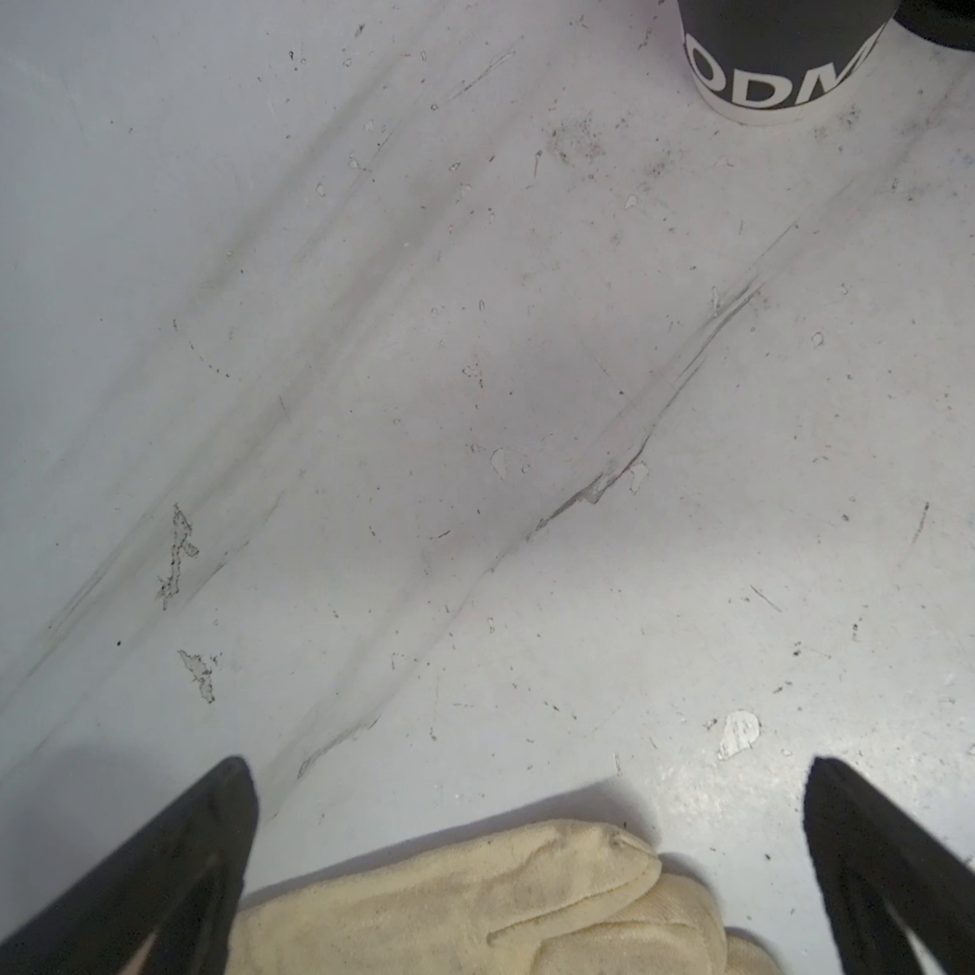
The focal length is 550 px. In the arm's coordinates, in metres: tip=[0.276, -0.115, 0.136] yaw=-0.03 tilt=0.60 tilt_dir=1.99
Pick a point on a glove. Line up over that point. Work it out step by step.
Glove: pixel (487, 903)
Going straight down, the gripper lands at: (619, 642)
Offset right in the picture ≈ -0.052 m
Offset up in the picture ≈ -0.096 m
Picture right, in the arm's axes = (cos(yaw), sin(yaw)) = (cos(-0.03), sin(-0.03)) = (1.000, -0.030)
Picture up, in the arm's axes = (-sin(yaw), cos(yaw)) = (0.030, 1.000)
Move = offset right × picture right + offset up × picture up = -0.052 × (1.000, -0.030) + (-0.096) × (0.030, 1.000) = (-0.055, -0.094) m
New position = tip + move = (0.276, -0.115) + (-0.055, -0.094) = (0.221, -0.209) m
Distance to move = √((-0.055)² + (-0.094)²) = 0.109 m
Lined up before moving (within 0.02 m)? 0.109 ≥ 0.02, so no
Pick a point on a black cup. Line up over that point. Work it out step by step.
Black cup: pixel (778, 59)
Going straight down, the gripper lands at: (619, 642)
Offset right in the picture ≈ 0.056 m
Offset up in the picture ≈ 0.170 m
Picture right, in the arm's axes = (cos(yaw), sin(yaw)) = (cos(-0.03), sin(-0.03)) = (1.000, -0.030)
Picture up, in the arm's axes = (-sin(yaw), cos(yaw)) = (0.030, 1.000)
Move = offset right × picture right + offset up × picture up = 0.056 × (1.000, -0.030) + 0.170 × (0.030, 1.000) = (0.061, 0.168) m
New position = tip + move = (0.276, -0.115) + (0.061, 0.168) = (0.337, 0.053) m
Distance to move = √(0.061² + 0.168²) = 0.179 m
Lined up before moving (within 0.02 m)? 0.179 ≥ 0.02, so no
